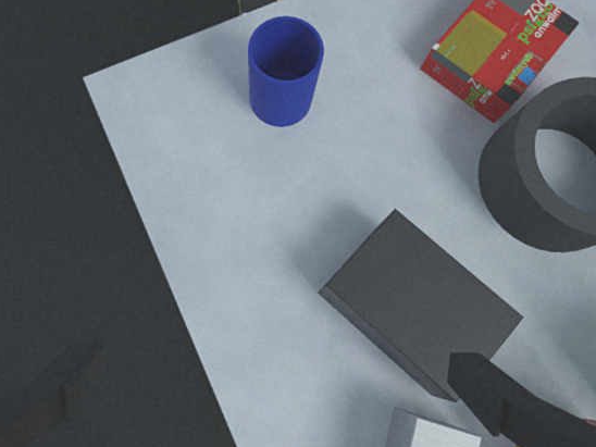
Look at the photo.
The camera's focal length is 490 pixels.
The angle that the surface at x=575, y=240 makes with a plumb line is 0°.
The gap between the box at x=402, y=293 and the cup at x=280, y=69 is 4 inches.
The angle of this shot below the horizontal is 75°.
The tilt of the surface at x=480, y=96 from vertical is 0°.
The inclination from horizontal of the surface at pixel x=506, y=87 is 0°.
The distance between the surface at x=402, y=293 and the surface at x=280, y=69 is 7 inches.
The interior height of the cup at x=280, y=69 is 2 inches.
